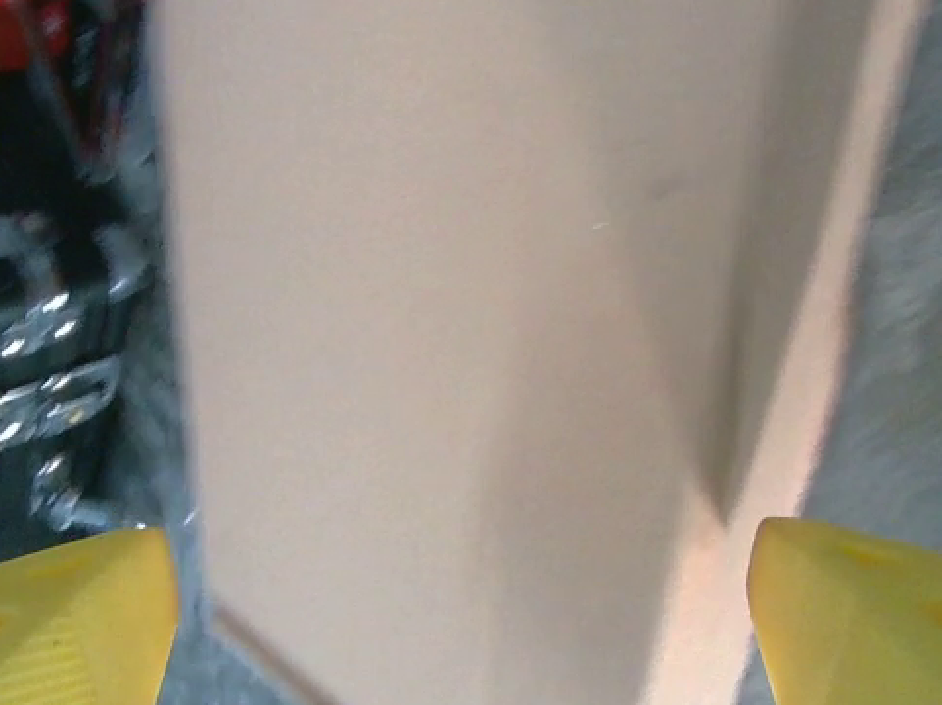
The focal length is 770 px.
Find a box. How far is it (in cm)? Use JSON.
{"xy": [523, 149], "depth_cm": 9.0}
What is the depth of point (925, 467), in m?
0.11
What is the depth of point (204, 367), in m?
0.15
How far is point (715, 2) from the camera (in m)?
0.07
